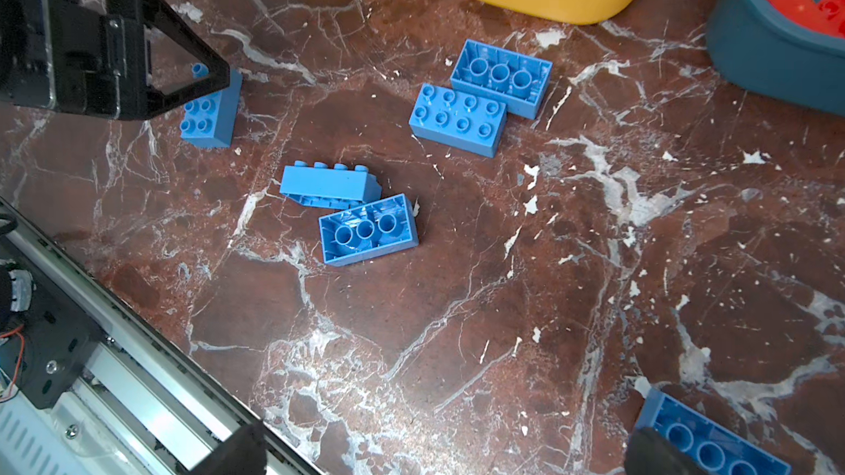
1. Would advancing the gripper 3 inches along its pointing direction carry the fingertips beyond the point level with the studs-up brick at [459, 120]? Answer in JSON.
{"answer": false}
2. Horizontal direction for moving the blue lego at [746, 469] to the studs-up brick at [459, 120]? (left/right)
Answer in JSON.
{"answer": "left"}
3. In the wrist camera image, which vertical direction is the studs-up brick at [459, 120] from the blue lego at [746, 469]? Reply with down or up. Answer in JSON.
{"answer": "up"}
